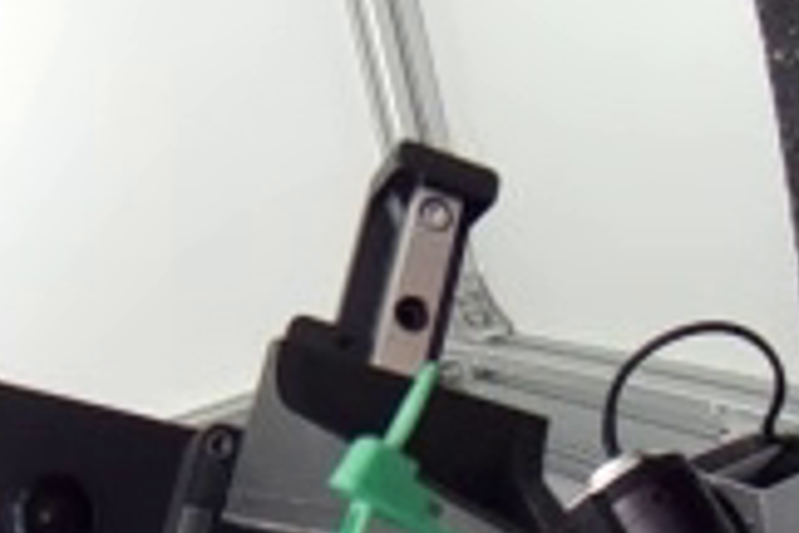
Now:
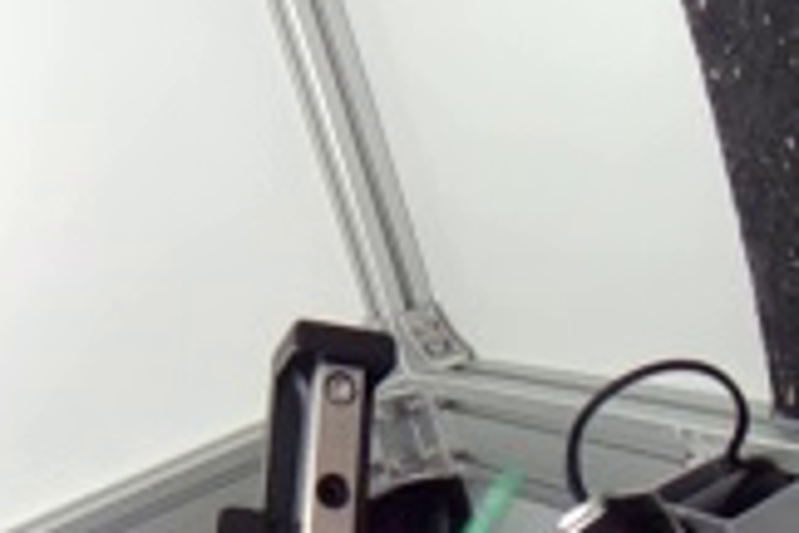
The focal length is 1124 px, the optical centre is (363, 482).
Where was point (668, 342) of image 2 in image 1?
[714, 309]
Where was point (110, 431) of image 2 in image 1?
[146, 373]
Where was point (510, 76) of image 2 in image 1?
[573, 51]
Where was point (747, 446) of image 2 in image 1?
[781, 423]
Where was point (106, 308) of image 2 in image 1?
[152, 250]
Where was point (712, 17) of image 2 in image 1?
out of view
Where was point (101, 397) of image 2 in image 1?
[139, 338]
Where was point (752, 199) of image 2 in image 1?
out of view
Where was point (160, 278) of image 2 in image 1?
[208, 226]
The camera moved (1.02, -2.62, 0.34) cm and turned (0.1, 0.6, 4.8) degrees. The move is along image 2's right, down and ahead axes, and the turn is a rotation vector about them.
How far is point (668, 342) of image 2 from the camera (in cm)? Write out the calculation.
Match in image 1: (714, 309)
Lens distortion: too large to triangulate
Estimated depth: about 59.4 cm
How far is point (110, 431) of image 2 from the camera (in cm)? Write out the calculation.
Match in image 1: (146, 373)
Lens distortion: small
Corrected for the turn = (146, 373) rotated by (-0.1, -0.6, -4.8) degrees = (126, 394)
Disparity in y = 394 - 431 = -37 px
Pixels from centre = 394 - 482 = -88 px
Depth = (focal length * move down - pixels from centre * move ahead) / disparity = (1124 * (-2.62) - (-88) * 0.34) / (-37) = (-2944.88 - (-29.92)) / (-37) = -2914.96 / (-37) = 78.8 cm
